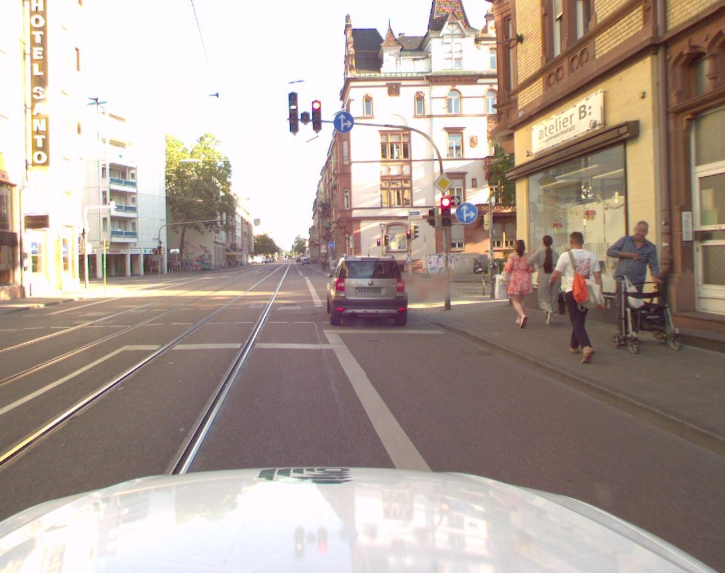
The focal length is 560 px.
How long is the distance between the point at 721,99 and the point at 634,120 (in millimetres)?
1564

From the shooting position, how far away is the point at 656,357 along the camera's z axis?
785 centimetres

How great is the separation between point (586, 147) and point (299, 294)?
1484 cm

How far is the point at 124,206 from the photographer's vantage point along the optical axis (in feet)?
187

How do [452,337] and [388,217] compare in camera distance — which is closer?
[452,337]

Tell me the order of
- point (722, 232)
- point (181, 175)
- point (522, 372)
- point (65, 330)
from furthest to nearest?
point (181, 175) > point (65, 330) > point (722, 232) > point (522, 372)

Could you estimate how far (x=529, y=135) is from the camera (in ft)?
45.3

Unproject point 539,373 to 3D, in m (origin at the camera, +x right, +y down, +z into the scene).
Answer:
(2.36, 1.16, 8.07)

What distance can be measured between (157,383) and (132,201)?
6001 centimetres

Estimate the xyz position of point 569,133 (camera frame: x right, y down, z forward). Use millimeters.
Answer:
(4118, -3091, 11780)

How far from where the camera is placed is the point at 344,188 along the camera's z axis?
164ft

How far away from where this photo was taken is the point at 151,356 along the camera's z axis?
29.4 feet

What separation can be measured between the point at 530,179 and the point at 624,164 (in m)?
3.81

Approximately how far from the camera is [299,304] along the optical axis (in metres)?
18.8

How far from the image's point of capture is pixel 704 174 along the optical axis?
8865mm

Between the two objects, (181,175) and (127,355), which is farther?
(181,175)

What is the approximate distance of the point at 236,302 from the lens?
20.0 meters

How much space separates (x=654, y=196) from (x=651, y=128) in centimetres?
106

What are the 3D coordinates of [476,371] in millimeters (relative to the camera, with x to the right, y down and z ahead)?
(1505, 1154, 8040)

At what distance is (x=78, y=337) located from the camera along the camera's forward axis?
456 inches

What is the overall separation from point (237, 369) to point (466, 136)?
147 feet

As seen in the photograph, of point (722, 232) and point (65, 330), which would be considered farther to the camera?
point (65, 330)

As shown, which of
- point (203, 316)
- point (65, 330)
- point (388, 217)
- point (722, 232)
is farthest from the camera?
point (388, 217)
